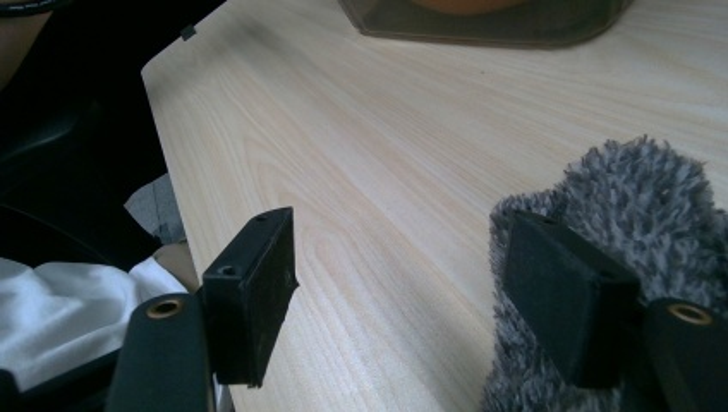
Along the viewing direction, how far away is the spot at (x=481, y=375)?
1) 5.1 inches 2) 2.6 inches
1) 5.1 inches
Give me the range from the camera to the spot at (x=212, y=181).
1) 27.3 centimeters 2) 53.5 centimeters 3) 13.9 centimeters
1) 27.3 centimeters
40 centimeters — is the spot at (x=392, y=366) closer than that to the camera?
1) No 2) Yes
2) Yes
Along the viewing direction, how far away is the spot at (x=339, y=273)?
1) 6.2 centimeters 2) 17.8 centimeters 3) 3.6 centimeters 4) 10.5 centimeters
2) 17.8 centimeters
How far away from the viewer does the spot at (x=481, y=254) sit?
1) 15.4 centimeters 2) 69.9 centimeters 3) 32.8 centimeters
1) 15.4 centimeters
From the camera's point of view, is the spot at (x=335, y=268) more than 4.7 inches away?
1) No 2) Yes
2) Yes
